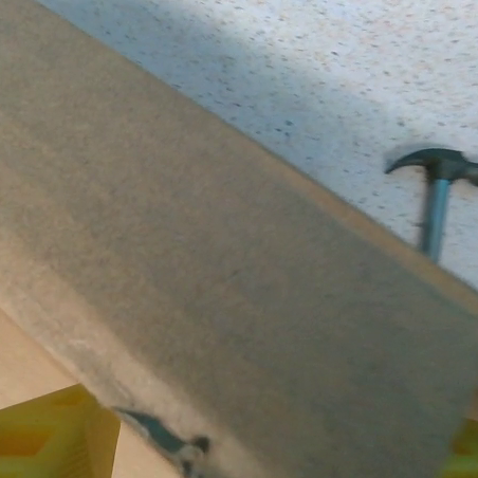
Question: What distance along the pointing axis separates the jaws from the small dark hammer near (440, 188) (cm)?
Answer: It's 18.2 centimetres.

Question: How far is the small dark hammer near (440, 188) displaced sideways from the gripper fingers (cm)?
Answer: 14.6 centimetres to the right.

